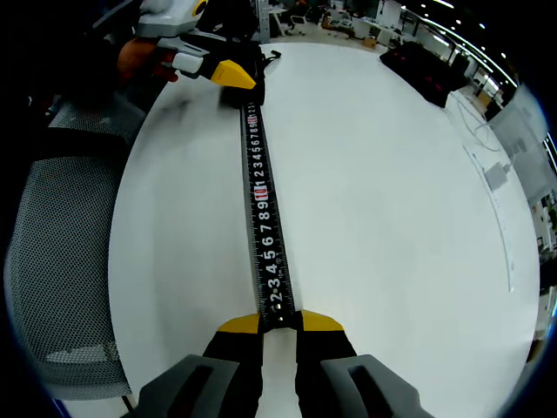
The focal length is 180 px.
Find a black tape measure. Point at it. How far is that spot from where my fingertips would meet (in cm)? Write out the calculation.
Where the fingertips would meet: pixel (285, 306), depth ≈ 12.5 cm
Black tape measure: pixel (270, 265), depth ≈ 11.8 cm
Ahead = object depth - fingertip depth = 11.8 - 12.5 = -0.7 cm
Right of the fingertips ≈ -1.0 cm
Down from the fingertips ≈ -3.4 cm
Straight-line distance = √(ahead² + right² + down²) = √((-0.7)² + (-1.0)² + (-3.4)²) = 3.6 cm
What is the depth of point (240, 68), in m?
0.15
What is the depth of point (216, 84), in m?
0.24
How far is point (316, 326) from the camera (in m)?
0.08
